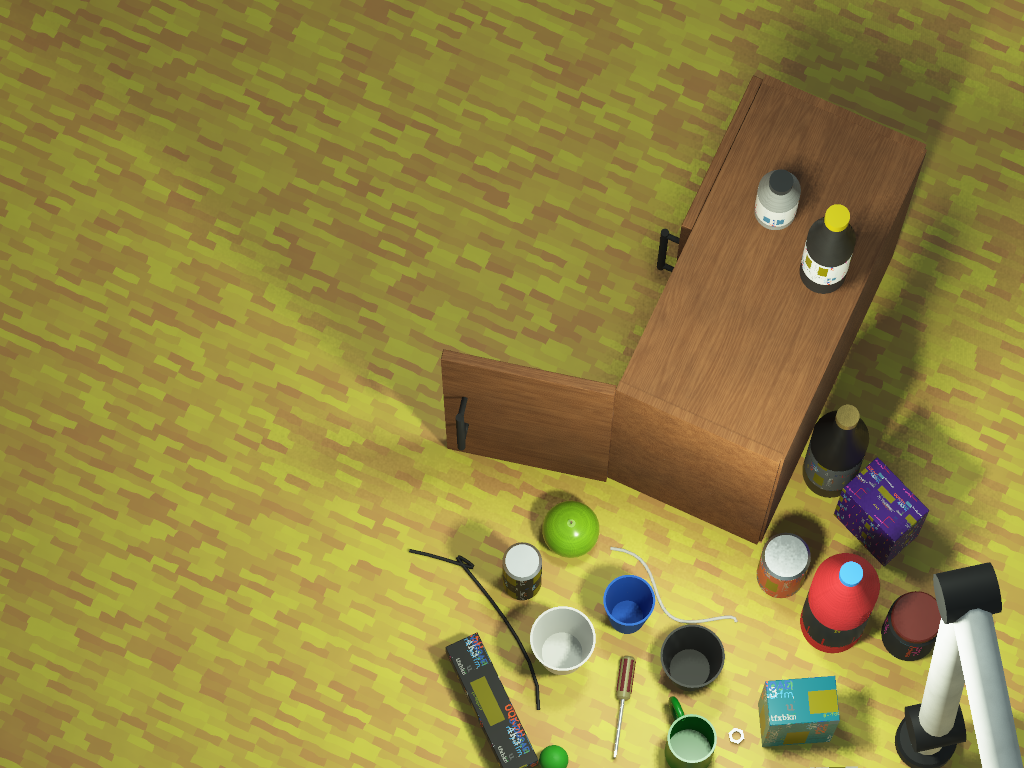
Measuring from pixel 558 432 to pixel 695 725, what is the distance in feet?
1.455

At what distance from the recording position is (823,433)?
5033 millimetres

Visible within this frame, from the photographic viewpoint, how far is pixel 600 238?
17.484 ft

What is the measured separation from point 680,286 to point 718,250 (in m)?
0.069

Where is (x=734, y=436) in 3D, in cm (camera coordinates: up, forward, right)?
(-6.6, 477.5, 28.0)

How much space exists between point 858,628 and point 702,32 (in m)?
0.923

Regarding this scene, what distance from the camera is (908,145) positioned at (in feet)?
15.995

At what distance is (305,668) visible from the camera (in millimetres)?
5169

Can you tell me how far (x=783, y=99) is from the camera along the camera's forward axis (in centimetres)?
489.3

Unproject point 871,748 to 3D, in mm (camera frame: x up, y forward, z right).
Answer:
(-494, 5139, 487)

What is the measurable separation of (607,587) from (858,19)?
0.933m

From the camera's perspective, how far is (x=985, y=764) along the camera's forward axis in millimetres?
4506

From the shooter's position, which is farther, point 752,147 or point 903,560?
point 903,560

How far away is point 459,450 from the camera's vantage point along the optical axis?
5.241 meters

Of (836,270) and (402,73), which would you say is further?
(402,73)

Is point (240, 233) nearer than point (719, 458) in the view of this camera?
No

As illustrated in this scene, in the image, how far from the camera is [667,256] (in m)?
5.322
